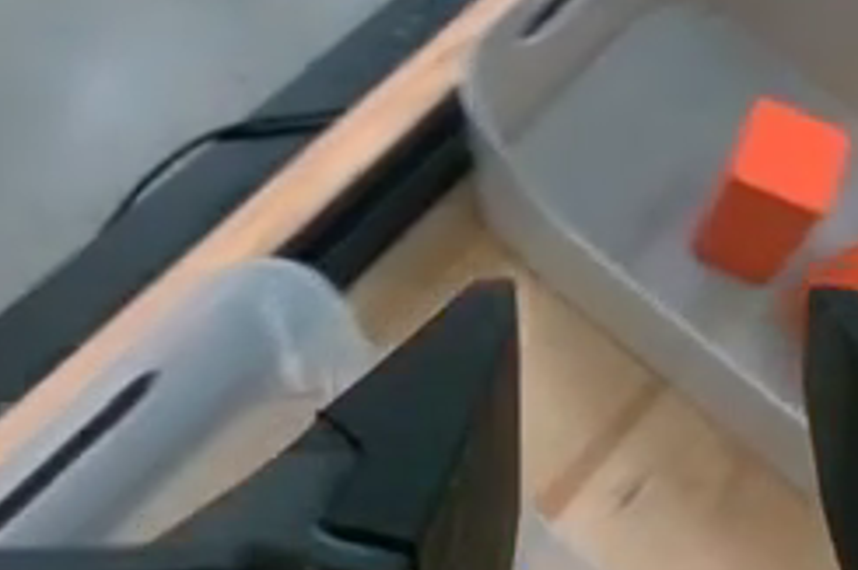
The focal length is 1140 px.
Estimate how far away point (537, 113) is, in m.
0.386
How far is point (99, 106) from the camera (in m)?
1.327
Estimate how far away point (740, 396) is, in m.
0.320
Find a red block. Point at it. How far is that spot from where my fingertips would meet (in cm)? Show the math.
Where the fingertips would meet: pixel (698, 345), depth ≈ 11.0 cm
Red block: pixel (789, 152), depth ≈ 32.9 cm
Ahead = object depth − fingertip depth = 32.9 − 11.0 = 21.9 cm
Right of the fingertips ≈ 4.7 cm
Down from the fingertips ≈ -1.8 cm
Straight-line distance = √(ahead² + right² + down²) = √(21.9² + 4.7² + (-1.8)²) = 22.5 cm
